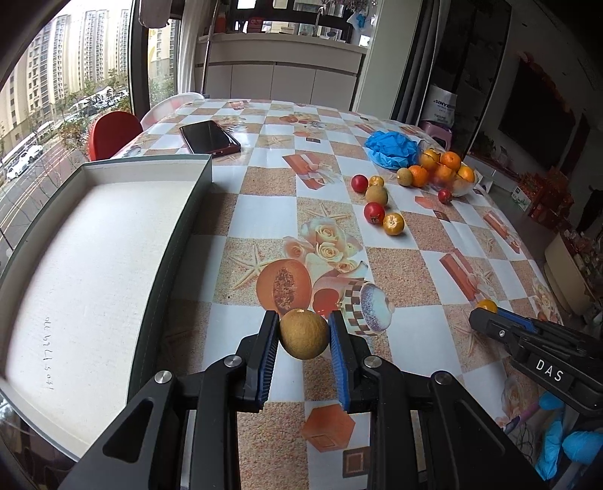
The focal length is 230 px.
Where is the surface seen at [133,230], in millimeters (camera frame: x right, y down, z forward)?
(-164, -27, 178)

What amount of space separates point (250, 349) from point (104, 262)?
168mm

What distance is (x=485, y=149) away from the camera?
6.030 feet

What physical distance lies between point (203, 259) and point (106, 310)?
0.092 meters

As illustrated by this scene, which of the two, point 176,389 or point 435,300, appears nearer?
point 176,389

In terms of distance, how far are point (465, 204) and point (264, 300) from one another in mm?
376

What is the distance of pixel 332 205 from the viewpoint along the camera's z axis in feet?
0.815

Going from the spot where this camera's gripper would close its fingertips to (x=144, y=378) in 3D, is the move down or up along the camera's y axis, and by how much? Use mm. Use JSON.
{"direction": "down", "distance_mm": 34}

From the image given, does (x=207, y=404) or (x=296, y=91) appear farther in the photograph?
(x=296, y=91)

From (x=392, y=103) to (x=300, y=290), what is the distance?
166.8 cm

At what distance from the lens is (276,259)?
7.37 inches

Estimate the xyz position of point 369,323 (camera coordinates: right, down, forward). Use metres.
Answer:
(0.048, 0.048, 0.161)

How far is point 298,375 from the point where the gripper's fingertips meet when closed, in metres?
0.038

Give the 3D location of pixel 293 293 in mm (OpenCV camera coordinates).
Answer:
(-8, 26, 169)

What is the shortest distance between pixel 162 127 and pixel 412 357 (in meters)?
0.547

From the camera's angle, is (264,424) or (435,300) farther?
(435,300)

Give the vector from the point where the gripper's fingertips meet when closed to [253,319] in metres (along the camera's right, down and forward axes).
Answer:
(-0.034, 0.007, 0.021)

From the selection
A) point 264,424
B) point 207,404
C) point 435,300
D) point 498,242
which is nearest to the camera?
point 207,404

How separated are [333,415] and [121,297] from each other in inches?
6.70

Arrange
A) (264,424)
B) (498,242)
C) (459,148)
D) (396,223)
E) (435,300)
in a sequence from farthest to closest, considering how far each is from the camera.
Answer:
(459,148), (498,242), (396,223), (435,300), (264,424)

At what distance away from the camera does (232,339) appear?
0.456ft

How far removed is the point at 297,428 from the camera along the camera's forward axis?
0.108 meters

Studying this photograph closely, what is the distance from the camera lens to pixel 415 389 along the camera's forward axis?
6.5cm

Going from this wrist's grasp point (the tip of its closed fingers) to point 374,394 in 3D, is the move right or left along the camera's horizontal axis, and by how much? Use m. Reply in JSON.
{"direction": "right", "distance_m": 0.024}

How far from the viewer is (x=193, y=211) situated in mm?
188

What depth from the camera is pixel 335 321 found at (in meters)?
0.107

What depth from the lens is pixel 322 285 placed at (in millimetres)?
179
